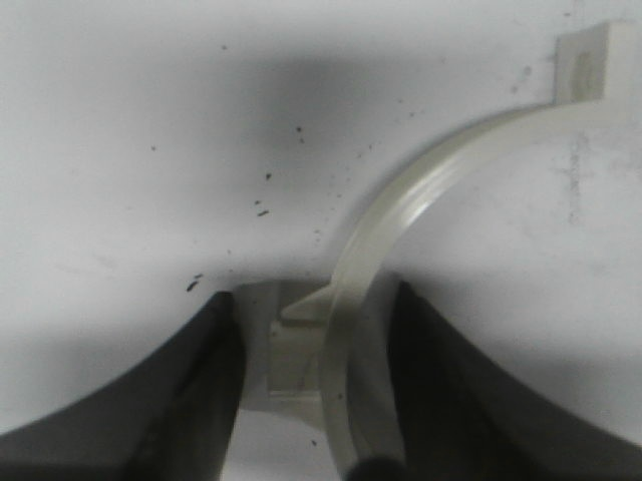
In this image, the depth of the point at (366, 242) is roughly 11 centimetres.
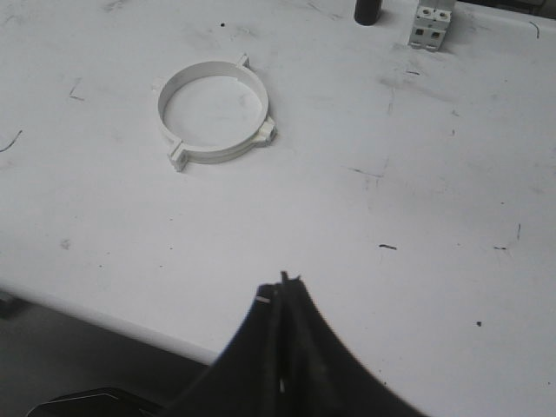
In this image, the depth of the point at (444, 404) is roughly 32 centimetres.
